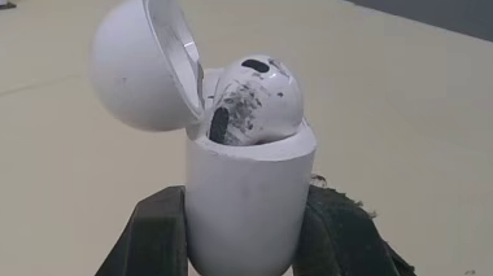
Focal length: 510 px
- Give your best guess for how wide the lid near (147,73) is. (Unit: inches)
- 0.7 inches
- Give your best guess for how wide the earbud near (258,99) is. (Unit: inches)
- 0.5 inches
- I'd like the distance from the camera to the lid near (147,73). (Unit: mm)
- 70 millimetres
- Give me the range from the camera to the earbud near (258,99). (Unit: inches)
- 2.9 inches
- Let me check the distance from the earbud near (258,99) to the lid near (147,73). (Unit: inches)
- 0.6 inches
